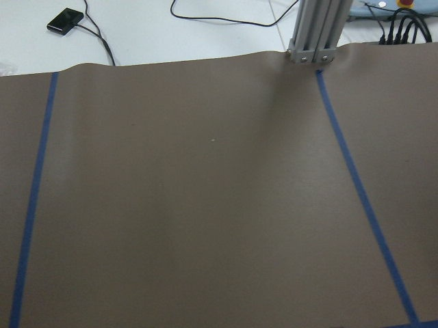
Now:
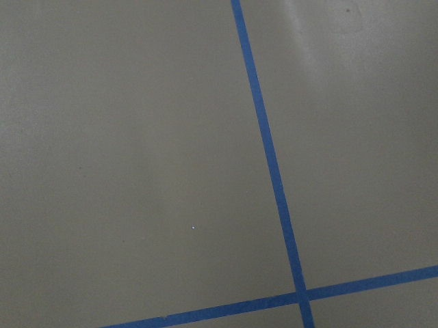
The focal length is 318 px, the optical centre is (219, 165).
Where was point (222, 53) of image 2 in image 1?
[23, 146]
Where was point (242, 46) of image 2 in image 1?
[41, 143]
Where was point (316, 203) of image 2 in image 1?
[48, 284]
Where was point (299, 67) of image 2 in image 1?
[79, 164]
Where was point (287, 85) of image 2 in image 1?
[64, 177]
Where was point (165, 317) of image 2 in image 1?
out of view
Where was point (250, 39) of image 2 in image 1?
[50, 138]
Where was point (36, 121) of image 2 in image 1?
out of view
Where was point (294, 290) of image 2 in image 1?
out of view
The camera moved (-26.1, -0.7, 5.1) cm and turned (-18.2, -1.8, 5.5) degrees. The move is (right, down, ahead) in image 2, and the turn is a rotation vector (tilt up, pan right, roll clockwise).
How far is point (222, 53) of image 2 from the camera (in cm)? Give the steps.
In image 1: (23, 146)
Lens distortion: small
Corrected for the turn = (23, 146) rotated by (18.2, 1.8, -5.5) degrees = (19, 61)
Shift in x = 19 - 222 = -203 px
Pixels from centre = 19 - 219 = -200 px
Depth = (focal length * move right - pixels from centre * move ahead) / shift = (318 * (-26.1) - (-200) * 5.1) / (-203) = (-8299.8 - (-1020)) / (-203) = -7279.8 / (-203) = 35.9 cm
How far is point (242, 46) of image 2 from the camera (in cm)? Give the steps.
In image 1: (41, 143)
Lens distortion: small
Corrected for the turn = (41, 143) rotated by (18.2, 1.8, -5.5) degrees = (36, 55)
Shift in x = 36 - 242 = -206 px
Pixels from centre = 36 - 219 = -183 px
Depth = (focal length * move right - pixels from centre * move ahead) / shift = (318 * (-26.1) - (-183) * 5.1) / (-206) = (-8299.8 - (-933.3)) / (-206) = -7366.5 / (-206) = 35.8 cm
